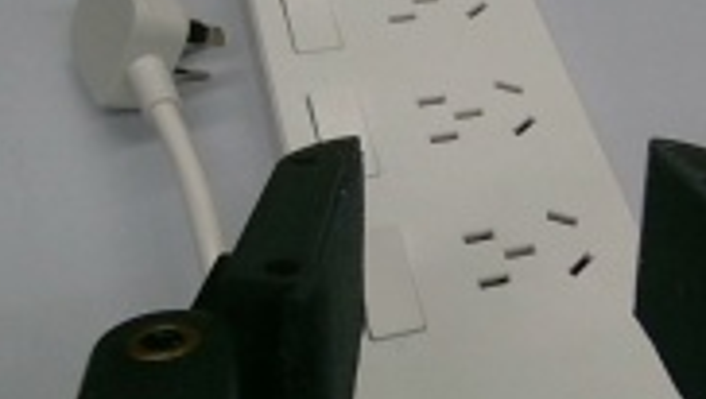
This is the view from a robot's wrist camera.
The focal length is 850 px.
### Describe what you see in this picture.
Two dark gripper fingers are positioned over a white power strip with several outlets, with a white plug and cord lying to its left on a pale surface.

### Taking depth into account, what's the distance between the point at (91, 296) and the strip at (498, 184)? (in cm)
11.0

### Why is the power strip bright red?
It isn't red; it's white.

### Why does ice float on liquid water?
Ice is less dense than liquid water because water expands as it freezes.

